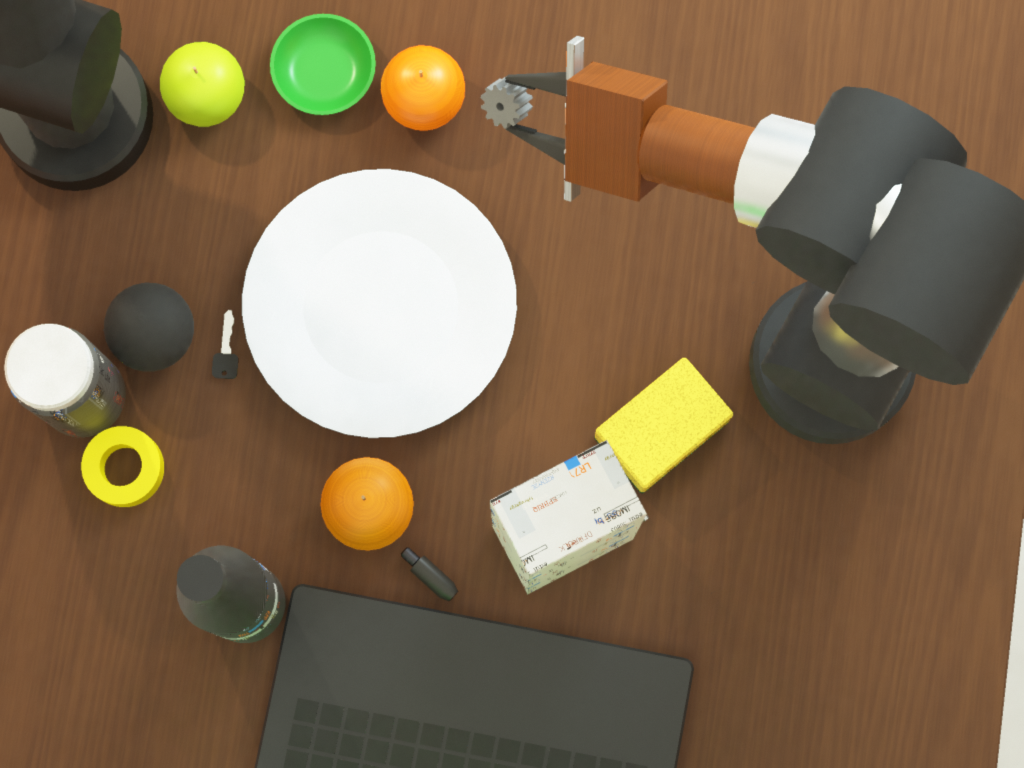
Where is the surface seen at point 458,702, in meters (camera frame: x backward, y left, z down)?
(-1.555, 0.040, 0.236)

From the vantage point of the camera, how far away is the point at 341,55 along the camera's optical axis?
5.411 feet

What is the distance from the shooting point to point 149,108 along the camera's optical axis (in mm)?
1624

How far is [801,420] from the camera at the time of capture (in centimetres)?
156.7

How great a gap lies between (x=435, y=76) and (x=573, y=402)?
0.268 metres

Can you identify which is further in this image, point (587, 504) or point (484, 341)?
point (484, 341)

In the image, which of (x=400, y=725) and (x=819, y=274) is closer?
(x=819, y=274)

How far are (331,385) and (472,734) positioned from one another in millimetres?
283

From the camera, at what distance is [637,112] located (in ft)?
4.407

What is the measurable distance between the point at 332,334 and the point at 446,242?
0.113 meters

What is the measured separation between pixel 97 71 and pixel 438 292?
12.17 inches

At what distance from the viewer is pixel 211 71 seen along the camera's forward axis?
5.220 feet

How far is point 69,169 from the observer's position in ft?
5.255

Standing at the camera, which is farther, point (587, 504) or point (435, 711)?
point (435, 711)

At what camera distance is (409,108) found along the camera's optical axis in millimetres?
1594

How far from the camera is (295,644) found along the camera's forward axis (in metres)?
1.562

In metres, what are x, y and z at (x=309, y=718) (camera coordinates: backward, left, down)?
(-1.552, 0.149, 0.247)
